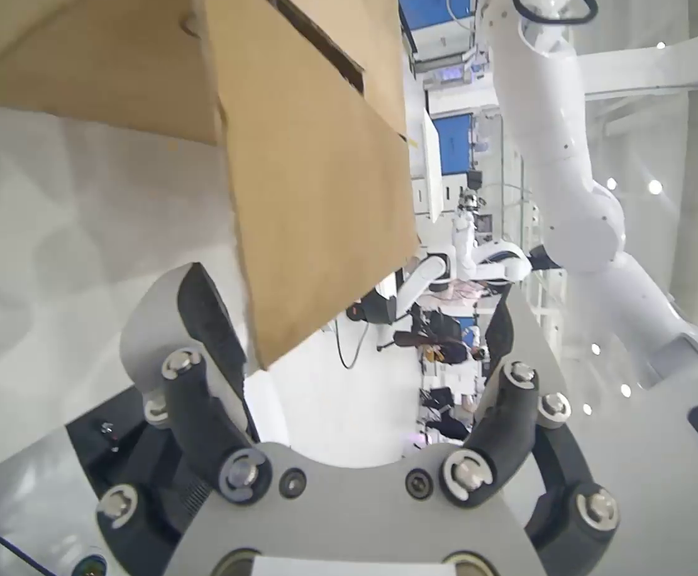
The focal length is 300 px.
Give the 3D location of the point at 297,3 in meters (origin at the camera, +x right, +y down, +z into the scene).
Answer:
(-0.021, -0.113, 0.109)

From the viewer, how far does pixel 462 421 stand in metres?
5.146

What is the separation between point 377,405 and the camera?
3.137 m

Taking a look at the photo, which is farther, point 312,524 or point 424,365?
point 424,365

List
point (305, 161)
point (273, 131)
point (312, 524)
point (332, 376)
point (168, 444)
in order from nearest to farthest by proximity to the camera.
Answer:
1. point (312, 524)
2. point (168, 444)
3. point (273, 131)
4. point (305, 161)
5. point (332, 376)

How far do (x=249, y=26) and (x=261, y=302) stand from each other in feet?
0.286

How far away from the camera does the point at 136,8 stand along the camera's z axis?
0.291ft

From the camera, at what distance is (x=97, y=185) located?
186 millimetres

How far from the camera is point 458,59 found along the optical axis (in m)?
4.513

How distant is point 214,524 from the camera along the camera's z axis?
0.185 ft

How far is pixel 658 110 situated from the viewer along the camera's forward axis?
4.149 m

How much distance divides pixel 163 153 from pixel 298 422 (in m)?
1.804

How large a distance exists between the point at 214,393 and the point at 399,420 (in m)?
4.397

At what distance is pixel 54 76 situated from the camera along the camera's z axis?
0.403 ft

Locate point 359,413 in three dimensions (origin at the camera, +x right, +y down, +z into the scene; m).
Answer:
(0.093, 1.094, 2.657)

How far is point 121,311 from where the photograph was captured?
0.201 m

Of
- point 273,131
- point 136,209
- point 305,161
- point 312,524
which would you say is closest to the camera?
point 312,524

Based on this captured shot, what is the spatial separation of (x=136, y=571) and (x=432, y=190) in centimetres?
171.6

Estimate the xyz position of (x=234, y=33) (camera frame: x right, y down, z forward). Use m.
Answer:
(-0.034, -0.075, 0.082)

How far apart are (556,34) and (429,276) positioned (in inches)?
69.73

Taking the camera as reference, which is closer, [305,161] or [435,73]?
[305,161]

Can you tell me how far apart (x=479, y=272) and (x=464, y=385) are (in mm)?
4260

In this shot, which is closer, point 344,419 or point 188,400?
point 188,400
